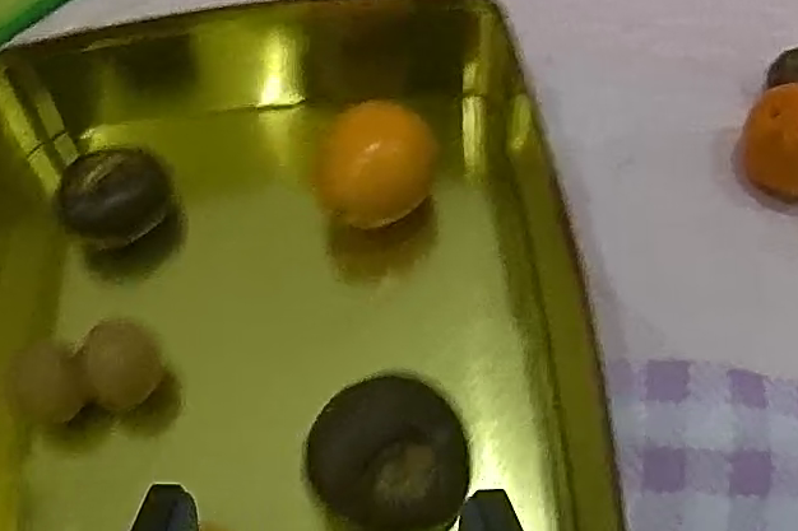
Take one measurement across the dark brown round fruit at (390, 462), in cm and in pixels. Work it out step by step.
Physical size ≈ 3.8 cm
Edge pixels: (342, 518), (446, 399)
Size in pixels = √((446 − 342)² + (518 − 399)²) = 158 px
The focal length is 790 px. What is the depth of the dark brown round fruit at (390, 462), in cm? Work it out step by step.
Distance = focal length × physical size / size in pixels = 790 × 3.8 / 158 = 19.0 cm
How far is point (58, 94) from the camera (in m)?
0.260
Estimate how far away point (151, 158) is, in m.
0.249
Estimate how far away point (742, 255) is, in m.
0.230
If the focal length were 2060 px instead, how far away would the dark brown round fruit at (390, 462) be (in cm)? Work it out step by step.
Distance = focal length × physical size / size in pixels = 2060 × 3.8 / 158 = 49.5 cm
